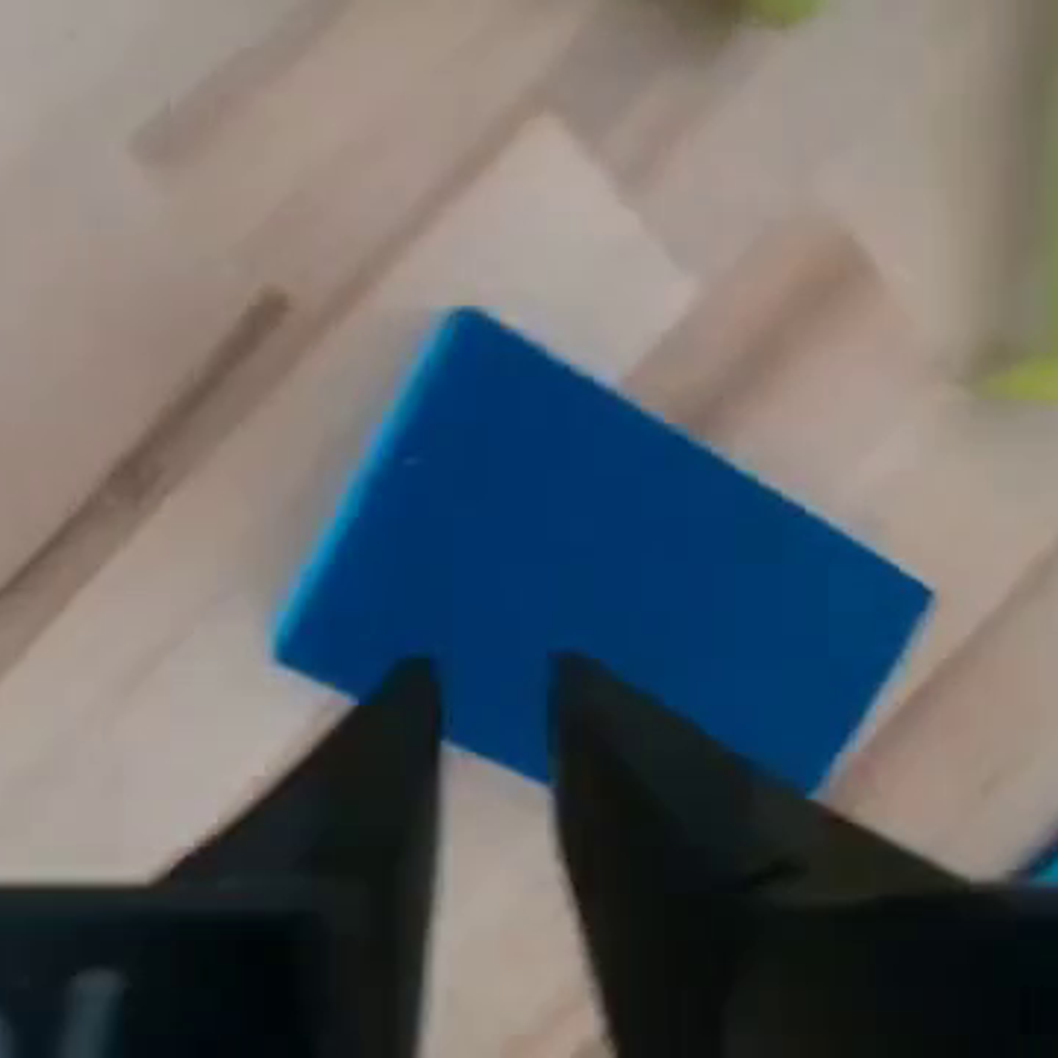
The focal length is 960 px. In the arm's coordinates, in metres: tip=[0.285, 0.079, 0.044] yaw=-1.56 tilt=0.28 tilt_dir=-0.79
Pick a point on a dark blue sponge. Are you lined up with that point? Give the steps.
Dark blue sponge: at (545, 530)
Going straight down, the gripper lands at: (423, 618)
Error right in the image ≈ 0.020 m
Error up in the image ≈ 0.013 m
Image right, in the arm's axes = (cos(yaw), sin(yaw)) = (cos(-1.56), sin(-1.56)) = (0.011, -1.000)
Image up, in the arm's axes = (-sin(yaw), cos(yaw)) = (1.000, 0.011)
Move = error right · image right + error up · image up = 0.020 · (0.011, -1.000) + 0.013 · (1.000, 0.011) = (0.013, -0.020) m
Goal = tip + move = (0.285, 0.079) + (0.013, -0.020) = (0.298, 0.059) m
Distance to move = √(0.013² + (-0.020)²) = 0.024 m
Lined up (within 0.02 m)? 0.024 ≥ 0.02, so no
